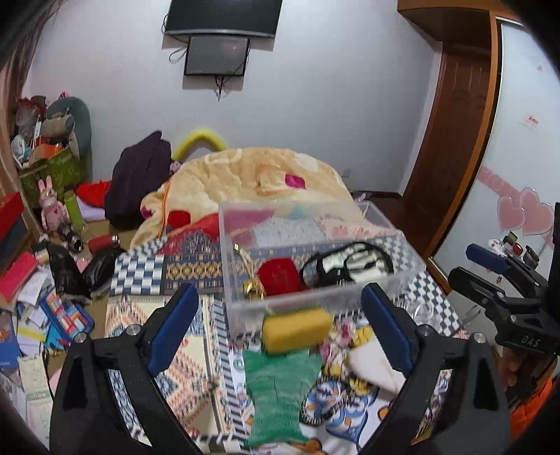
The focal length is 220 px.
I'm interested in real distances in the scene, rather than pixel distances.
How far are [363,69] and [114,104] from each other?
74.86 inches

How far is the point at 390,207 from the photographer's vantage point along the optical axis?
2098 mm

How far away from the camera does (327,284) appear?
25.3 cm

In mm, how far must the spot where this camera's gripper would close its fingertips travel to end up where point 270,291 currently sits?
121

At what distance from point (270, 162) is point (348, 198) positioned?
0.350m

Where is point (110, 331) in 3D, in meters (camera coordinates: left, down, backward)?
(0.206, 0.128, -0.175)

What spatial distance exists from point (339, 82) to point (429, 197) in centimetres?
145.8

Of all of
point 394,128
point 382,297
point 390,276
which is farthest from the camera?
point 394,128

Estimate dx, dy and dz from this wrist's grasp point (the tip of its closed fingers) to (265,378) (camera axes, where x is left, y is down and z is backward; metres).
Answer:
(0.013, 0.104, -0.029)

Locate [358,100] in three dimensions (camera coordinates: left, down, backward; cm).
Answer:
(-65.3, -105.1, -149.2)

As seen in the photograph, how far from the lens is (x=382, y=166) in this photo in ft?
6.528

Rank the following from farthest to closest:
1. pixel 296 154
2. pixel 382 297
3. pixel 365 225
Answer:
pixel 296 154
pixel 365 225
pixel 382 297

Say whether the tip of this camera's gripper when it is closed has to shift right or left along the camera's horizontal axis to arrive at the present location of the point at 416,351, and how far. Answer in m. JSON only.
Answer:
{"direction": "right", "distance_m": 0.049}

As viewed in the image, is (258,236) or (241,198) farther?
(241,198)

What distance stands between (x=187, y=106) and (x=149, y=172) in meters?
0.815

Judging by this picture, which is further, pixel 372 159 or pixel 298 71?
pixel 372 159

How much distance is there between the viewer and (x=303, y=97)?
1.390 metres

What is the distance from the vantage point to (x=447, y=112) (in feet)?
4.691

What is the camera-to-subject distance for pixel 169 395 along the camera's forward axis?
14.3 cm

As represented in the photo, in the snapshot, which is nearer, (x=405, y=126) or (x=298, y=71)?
(x=298, y=71)

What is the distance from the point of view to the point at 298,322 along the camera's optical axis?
17.9cm

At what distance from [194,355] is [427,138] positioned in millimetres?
2533

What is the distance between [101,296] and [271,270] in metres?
0.547

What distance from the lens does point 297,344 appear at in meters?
0.181

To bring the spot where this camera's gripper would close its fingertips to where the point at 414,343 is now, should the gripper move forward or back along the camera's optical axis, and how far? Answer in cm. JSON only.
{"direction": "back", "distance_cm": 7.2}

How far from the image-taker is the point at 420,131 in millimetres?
1811

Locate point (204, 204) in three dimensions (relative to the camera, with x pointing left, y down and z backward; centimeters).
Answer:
(23.4, -6.6, -63.8)
